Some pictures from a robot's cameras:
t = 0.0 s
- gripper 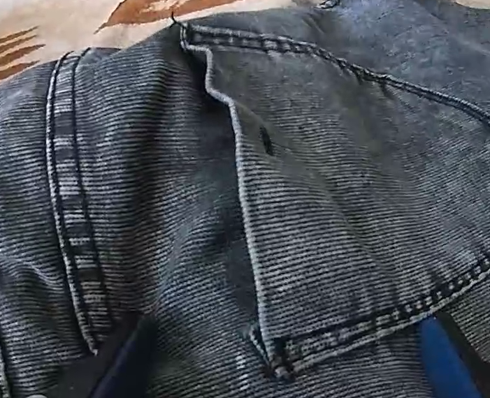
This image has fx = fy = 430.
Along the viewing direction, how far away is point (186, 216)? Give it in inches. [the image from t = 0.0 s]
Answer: 4.5 inches.
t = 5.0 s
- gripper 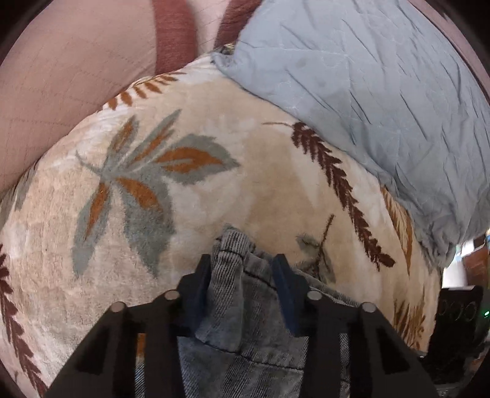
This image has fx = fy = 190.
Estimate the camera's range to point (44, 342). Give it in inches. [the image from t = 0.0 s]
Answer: 3.7 inches.
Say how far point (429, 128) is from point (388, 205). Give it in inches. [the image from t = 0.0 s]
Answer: 1.9 inches.
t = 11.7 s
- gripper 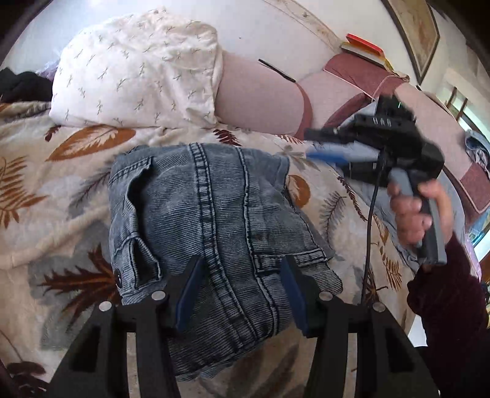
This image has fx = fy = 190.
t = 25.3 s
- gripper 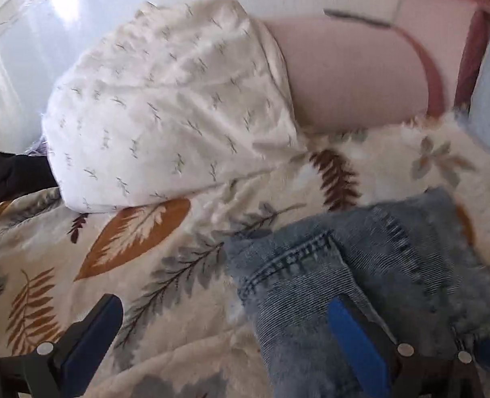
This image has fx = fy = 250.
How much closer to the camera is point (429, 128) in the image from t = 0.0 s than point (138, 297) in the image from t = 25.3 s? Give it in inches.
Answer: 2.7 inches.
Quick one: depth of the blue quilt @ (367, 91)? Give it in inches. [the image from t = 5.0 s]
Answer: 7.0 inches.
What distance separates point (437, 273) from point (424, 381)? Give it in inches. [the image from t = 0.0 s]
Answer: 1.3 inches.
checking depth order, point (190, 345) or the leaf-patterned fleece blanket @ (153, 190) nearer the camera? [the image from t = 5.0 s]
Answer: Point (190, 345).
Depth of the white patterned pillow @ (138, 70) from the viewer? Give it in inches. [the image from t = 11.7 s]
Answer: 9.0 inches.
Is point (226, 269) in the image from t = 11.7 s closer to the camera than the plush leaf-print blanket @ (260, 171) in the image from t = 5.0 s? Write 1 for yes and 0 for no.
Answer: 1
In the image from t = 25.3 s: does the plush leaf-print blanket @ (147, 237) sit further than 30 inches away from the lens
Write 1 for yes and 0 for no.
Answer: 0
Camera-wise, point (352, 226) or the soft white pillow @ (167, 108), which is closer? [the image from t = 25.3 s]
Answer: Point (352, 226).
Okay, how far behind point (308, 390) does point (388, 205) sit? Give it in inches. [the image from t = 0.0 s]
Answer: 1.1 inches.
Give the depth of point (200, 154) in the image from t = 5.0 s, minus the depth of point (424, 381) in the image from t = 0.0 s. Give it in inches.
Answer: 2.3 inches.
